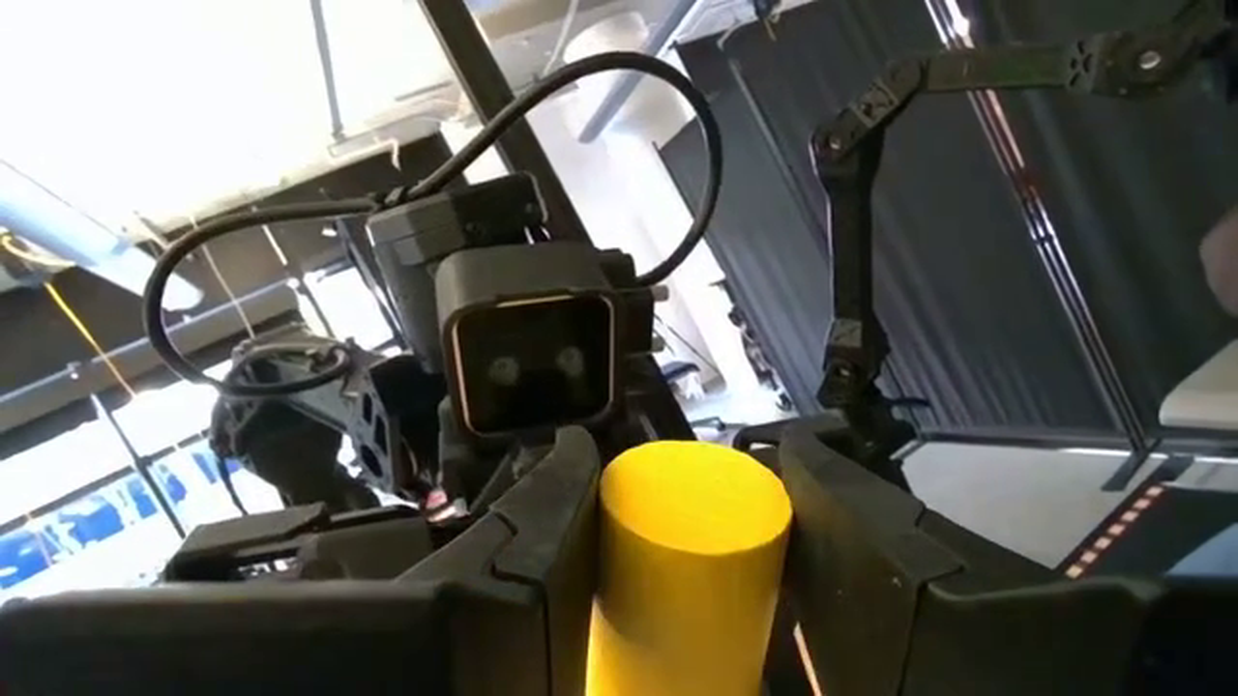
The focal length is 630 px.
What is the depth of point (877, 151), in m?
0.660
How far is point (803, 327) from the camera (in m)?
2.971
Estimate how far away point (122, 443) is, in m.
3.584
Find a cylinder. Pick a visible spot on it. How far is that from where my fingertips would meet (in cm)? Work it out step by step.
Where the fingertips would meet: pixel (683, 463), depth ≈ 11.0 cm
Cylinder: pixel (693, 499), depth ≈ 9.1 cm
Ahead = object depth - fingertip depth = 9.1 - 11.0 = -1.9 cm
Right of the fingertips ≈ 0.0 cm
Down from the fingertips ≈ 0.2 cm
Straight-line distance = √(ahead² + right² + down²) = √((-1.9)² + 0.0² + 0.2²) = 1.9 cm
